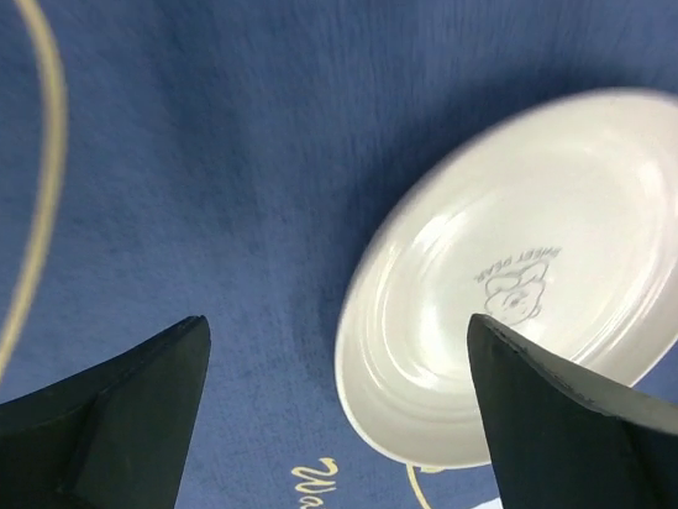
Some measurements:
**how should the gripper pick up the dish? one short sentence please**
grip it gently by the rim with one jaw on each side of the edge, and keep it level as it lifts.

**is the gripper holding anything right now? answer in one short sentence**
no, the gripper is open with nothing between its jaws.

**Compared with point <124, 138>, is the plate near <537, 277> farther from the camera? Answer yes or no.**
Yes.

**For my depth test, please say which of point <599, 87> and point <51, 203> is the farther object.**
Point <599, 87>.

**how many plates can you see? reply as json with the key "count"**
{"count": 1}

